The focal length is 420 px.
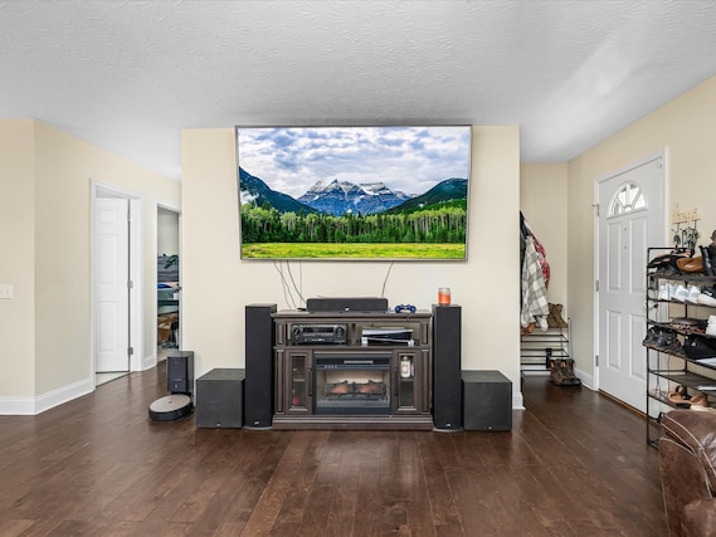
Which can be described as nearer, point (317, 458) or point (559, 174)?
point (317, 458)

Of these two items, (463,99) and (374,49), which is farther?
(463,99)

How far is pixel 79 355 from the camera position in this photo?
4.28 metres

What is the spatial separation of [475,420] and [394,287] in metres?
1.32

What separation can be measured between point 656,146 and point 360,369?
3040 millimetres

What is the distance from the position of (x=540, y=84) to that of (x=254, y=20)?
1.96 metres

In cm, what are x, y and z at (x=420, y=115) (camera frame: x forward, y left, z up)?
(350, -54, 130)

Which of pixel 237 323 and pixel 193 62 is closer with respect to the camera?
pixel 193 62

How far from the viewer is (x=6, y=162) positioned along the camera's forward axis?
150 inches

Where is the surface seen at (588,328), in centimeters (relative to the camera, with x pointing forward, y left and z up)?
(442, -251, -66)

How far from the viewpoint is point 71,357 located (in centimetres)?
417

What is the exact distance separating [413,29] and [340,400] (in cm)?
268

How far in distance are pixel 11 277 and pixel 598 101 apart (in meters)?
5.14

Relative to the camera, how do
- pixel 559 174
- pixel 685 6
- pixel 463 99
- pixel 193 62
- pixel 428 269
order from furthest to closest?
pixel 559 174 > pixel 428 269 > pixel 463 99 > pixel 193 62 > pixel 685 6

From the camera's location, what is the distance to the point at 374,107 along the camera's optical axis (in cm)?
337

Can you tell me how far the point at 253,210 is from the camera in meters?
3.79

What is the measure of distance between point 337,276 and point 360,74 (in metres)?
1.74

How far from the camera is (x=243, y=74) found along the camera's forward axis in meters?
2.87

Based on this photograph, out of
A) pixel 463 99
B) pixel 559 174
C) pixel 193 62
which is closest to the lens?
pixel 193 62

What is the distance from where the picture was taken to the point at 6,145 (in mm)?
3798

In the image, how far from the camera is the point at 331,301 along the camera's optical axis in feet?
11.5

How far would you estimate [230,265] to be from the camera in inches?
154

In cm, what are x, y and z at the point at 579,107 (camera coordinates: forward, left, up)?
(327, -178, 129)
